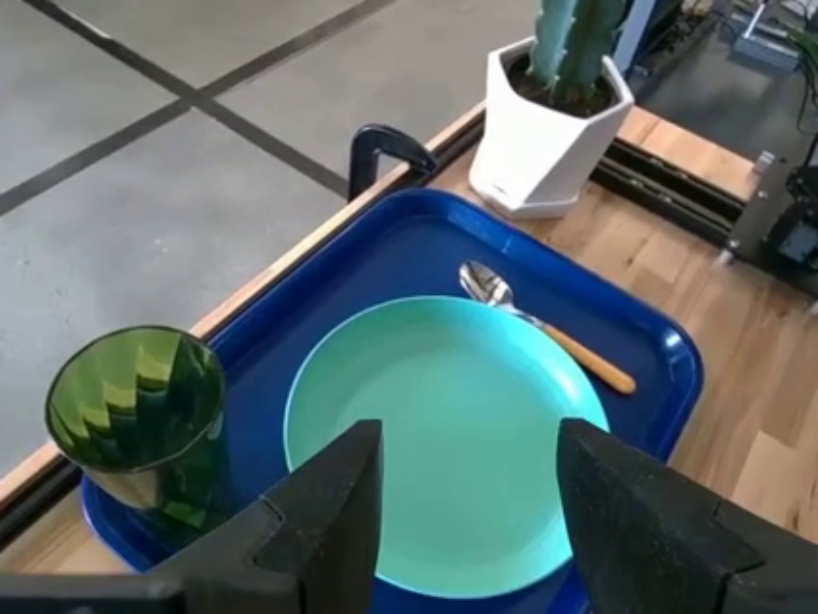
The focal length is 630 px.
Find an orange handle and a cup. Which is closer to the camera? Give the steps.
Orange handle: at (599, 365), depth ~ 56.8 cm
Cup: at (136, 392), depth ~ 36.8 cm
Comparison: 36.8 < 56.8
Closer: cup
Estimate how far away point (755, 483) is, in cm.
53.1
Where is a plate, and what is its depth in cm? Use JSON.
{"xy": [440, 365], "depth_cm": 55.1}
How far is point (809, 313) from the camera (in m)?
0.662
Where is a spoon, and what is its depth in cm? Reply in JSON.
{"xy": [483, 284], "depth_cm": 60.4}
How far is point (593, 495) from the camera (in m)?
0.089
